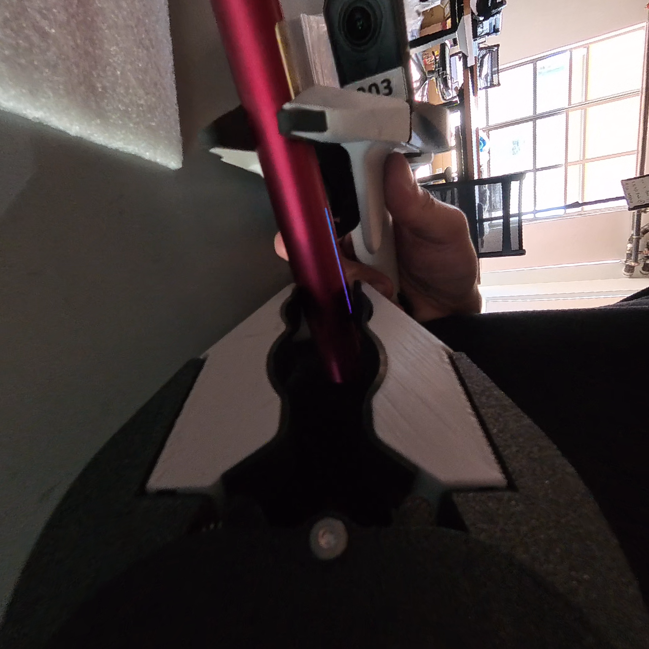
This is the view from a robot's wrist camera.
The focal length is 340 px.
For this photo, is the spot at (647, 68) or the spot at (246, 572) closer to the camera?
spot at (246, 572)
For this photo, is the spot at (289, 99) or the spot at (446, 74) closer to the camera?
spot at (289, 99)
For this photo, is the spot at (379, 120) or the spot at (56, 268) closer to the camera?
spot at (56, 268)
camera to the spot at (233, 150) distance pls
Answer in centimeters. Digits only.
11.1
